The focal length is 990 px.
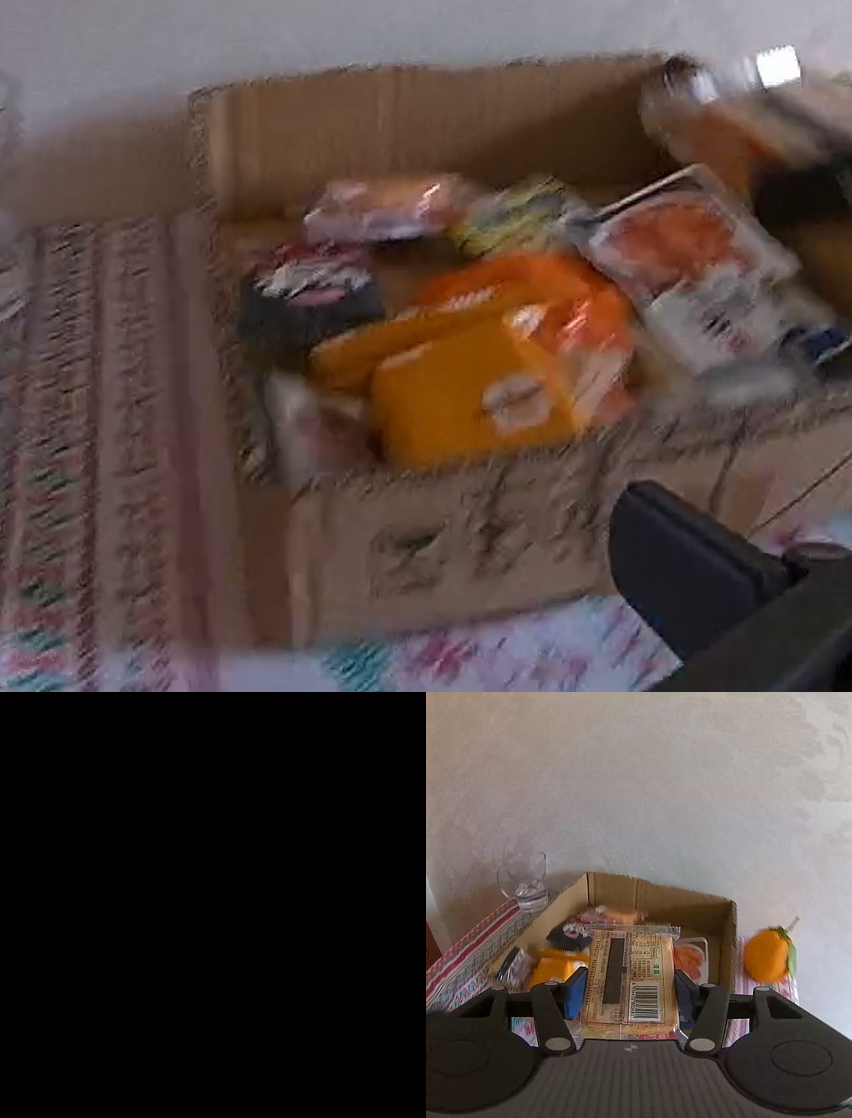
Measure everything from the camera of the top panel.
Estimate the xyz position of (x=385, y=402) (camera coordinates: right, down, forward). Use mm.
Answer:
(-11, 17, 287)

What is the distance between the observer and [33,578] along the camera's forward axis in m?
0.285

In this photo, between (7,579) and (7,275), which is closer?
(7,579)

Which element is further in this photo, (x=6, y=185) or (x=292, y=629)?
(x=6, y=185)

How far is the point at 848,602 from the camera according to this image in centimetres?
8.9

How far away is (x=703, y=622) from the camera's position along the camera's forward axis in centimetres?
11.1

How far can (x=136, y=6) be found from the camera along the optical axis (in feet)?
1.332

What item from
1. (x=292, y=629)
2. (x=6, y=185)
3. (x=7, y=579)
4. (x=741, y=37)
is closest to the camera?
(x=292, y=629)

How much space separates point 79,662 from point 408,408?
0.121m

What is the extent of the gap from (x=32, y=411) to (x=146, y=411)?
45 millimetres

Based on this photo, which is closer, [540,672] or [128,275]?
[540,672]

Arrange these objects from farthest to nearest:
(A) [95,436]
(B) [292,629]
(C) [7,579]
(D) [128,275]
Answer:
(D) [128,275], (A) [95,436], (C) [7,579], (B) [292,629]

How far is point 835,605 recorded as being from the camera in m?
0.088

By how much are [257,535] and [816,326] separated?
0.237m

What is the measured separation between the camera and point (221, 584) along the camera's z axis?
0.292 metres

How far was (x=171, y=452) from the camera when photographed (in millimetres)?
339

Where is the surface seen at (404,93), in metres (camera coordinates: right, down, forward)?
(-0.009, -0.116, 0.442)

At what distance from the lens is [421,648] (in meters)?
0.277

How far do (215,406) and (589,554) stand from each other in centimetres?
15.6

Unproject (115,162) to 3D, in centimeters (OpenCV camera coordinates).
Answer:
(-14.6, -8.7, 44.5)

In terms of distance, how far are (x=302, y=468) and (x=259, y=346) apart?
8.6cm

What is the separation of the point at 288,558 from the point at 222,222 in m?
0.244

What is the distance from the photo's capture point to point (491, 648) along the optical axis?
10.95 inches
